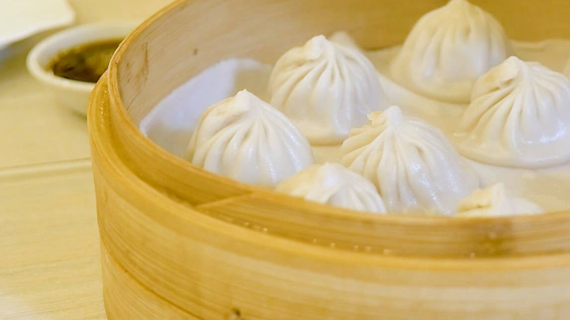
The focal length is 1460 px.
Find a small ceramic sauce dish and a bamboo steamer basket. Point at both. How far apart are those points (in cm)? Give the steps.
Small ceramic sauce dish: pixel (76, 59), depth ≈ 64.8 cm
Bamboo steamer basket: pixel (439, 255), depth ≈ 41.2 cm
Gap in the image plane ≈ 16.3 cm
Depth gap = 64.8 − 41.2 = 23.6 cm
Straight-line distance = √(gap in the image plane² + depth gap²) = √(16.3² + 23.6²) = 28.7 cm
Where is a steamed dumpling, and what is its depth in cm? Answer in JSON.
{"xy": [524, 118], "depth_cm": 53.7}
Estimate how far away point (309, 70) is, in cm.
56.4
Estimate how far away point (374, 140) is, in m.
0.507
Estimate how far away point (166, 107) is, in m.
0.556
